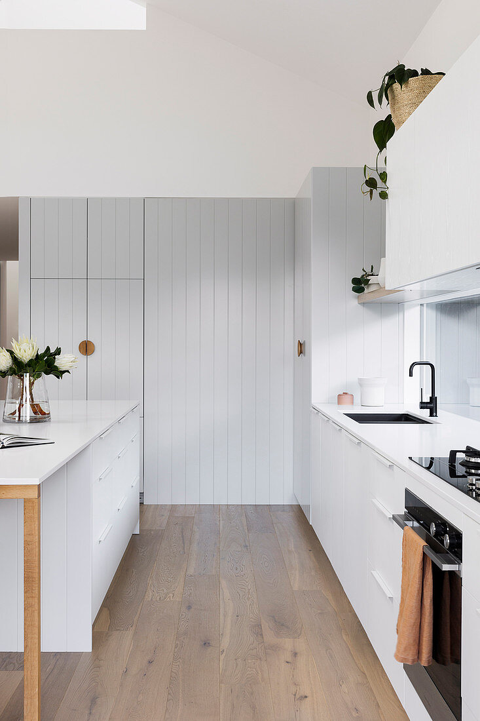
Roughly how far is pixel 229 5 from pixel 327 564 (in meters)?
3.65

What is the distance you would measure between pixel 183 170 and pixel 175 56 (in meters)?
0.87

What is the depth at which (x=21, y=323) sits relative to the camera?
4.41m

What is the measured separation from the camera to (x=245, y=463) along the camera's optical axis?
445cm

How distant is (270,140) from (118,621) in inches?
137

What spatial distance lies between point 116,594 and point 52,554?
0.72 metres

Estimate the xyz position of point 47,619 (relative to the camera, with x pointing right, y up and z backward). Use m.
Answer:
(-0.75, -1.01, -2.27)

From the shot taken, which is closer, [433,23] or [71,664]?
[71,664]

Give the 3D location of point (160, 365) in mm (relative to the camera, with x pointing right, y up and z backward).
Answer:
(-606, -37, -4426)

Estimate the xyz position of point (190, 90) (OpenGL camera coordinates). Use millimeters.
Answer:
(-375, 2060, -4449)

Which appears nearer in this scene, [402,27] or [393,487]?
[393,487]

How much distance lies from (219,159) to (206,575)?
9.80 ft

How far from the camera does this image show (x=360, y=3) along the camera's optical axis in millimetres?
3330

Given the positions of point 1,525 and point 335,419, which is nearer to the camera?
point 1,525

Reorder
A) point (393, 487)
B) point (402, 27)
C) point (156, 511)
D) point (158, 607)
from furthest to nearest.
point (156, 511) > point (402, 27) > point (158, 607) > point (393, 487)

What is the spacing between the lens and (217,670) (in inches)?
84.7

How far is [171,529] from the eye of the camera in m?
3.84

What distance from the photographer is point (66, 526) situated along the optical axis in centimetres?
223

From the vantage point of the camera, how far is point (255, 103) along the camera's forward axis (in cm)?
444

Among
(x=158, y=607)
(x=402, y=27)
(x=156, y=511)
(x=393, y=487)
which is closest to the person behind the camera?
(x=393, y=487)

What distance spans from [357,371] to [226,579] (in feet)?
4.71

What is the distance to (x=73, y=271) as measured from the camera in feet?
14.4

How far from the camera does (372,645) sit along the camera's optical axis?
2.28 meters
